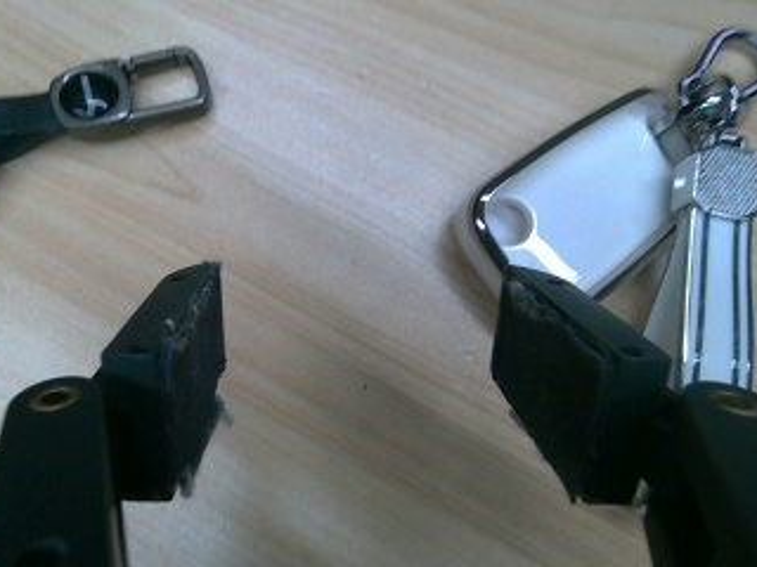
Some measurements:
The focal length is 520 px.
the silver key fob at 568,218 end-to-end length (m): 0.059
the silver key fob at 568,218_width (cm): 4.0
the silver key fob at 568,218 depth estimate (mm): 130
